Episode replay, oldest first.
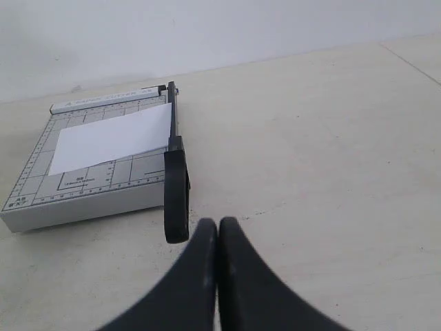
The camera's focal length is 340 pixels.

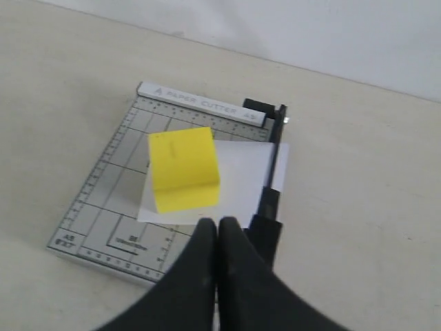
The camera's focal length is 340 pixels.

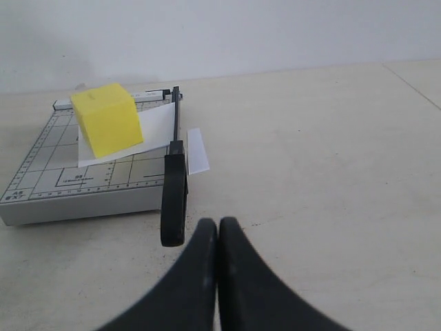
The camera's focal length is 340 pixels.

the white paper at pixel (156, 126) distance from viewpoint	456 millimeters
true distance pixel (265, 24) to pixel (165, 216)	459 millimeters
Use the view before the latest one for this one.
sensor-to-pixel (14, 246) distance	361 millimeters
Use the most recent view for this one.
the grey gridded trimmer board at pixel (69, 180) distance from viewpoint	372 millimeters
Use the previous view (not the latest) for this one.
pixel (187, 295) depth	72 millimeters
